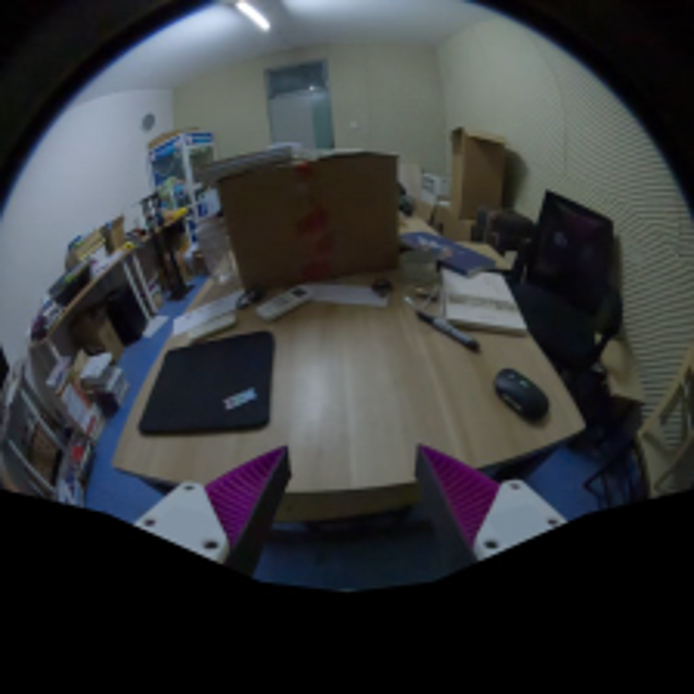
* **closer one (point (329, 298), point (472, 450)):** Point (472, 450)
* **closer one (point (401, 125), point (512, 360)):** Point (512, 360)
* **closer one (point (218, 246), point (156, 391)):** Point (156, 391)
* **depth at point (518, 233):** 1476 mm
